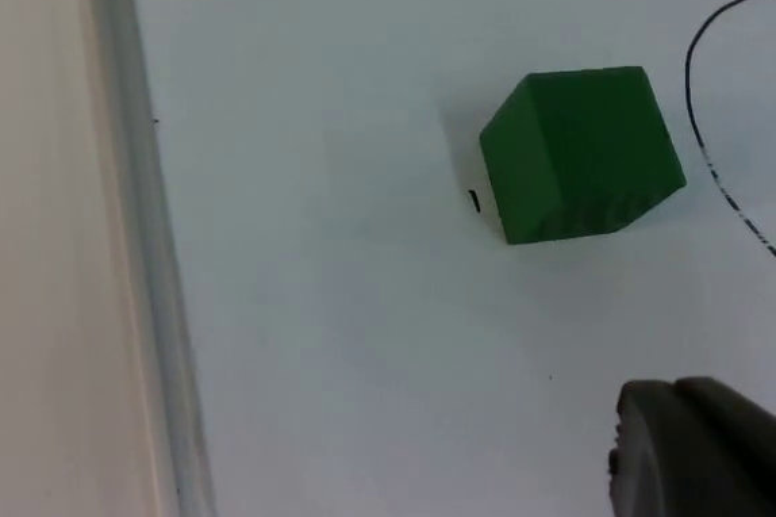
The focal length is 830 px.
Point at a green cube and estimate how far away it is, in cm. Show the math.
Pixel: (582, 153)
Endpoints: (488, 177), (665, 126)
Size in the image = sqrt((665 - 488)**2 + (177 - 126)**2) = 184 px
Physical size ~ 6.9 cm
Distance = focal length * physical size / size in the image = 830 * 6.9 / 184 = 31.1 cm
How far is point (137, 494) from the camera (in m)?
0.27
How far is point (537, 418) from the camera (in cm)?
30.4
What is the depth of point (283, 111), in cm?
33.7
